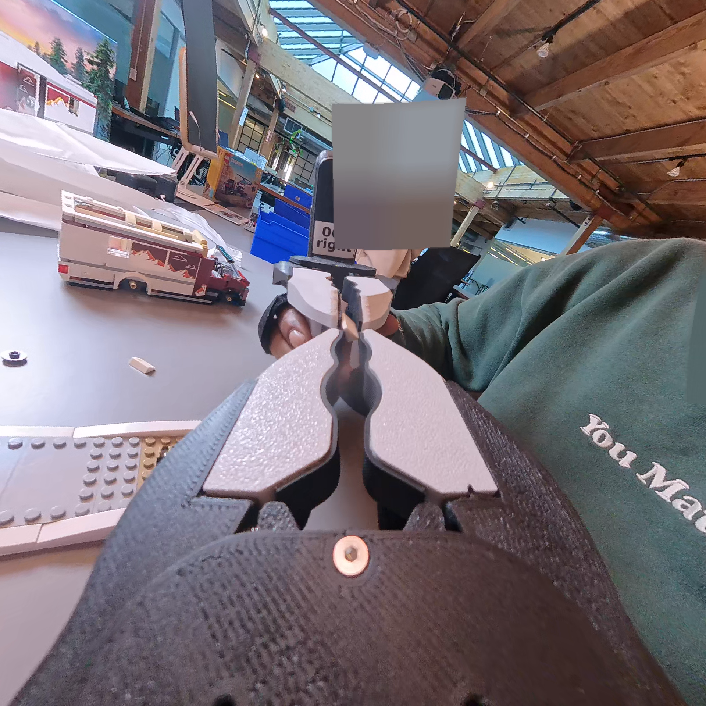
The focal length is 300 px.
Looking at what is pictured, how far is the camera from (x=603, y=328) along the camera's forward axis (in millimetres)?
258

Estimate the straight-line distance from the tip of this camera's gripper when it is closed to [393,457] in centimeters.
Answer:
8.2

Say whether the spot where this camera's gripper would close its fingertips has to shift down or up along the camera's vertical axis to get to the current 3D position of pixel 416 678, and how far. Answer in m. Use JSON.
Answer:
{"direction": "down", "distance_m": 0.051}

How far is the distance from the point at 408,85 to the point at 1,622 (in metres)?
6.73

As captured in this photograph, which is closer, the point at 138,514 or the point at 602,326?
the point at 138,514

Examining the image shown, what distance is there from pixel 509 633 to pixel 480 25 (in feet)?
16.44

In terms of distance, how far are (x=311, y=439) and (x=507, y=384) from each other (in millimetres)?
278

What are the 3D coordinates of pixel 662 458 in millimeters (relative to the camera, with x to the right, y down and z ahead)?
(192, 65, 184)

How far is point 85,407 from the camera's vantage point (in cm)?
18.7

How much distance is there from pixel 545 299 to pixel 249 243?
0.81 metres

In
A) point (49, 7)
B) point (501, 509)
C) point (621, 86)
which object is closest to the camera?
point (501, 509)

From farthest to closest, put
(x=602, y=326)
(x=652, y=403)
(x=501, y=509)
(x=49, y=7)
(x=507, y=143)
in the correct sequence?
(x=507, y=143) → (x=49, y=7) → (x=602, y=326) → (x=652, y=403) → (x=501, y=509)

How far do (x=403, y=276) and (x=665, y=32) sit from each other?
374.7 centimetres

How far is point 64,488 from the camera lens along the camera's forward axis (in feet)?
0.47

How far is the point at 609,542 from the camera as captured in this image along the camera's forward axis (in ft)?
0.60

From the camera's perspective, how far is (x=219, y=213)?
103.4 cm

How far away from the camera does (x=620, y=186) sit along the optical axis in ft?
15.18

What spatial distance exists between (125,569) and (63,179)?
0.50 m

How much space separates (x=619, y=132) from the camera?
150.02 inches

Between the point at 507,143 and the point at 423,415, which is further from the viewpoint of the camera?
the point at 507,143

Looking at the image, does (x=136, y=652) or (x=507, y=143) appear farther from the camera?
(x=507, y=143)

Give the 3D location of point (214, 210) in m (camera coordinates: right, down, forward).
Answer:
(-0.481, -0.495, 1.031)

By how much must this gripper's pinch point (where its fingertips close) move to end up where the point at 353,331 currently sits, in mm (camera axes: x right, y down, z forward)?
(1, -2, 1)

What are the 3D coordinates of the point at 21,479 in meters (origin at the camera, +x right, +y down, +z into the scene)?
(-0.154, 0.059, 0.138)

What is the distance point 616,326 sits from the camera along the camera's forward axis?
25.2cm

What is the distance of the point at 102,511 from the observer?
14.1cm

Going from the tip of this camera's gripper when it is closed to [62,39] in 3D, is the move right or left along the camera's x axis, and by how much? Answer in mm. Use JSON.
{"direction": "left", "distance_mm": 397}
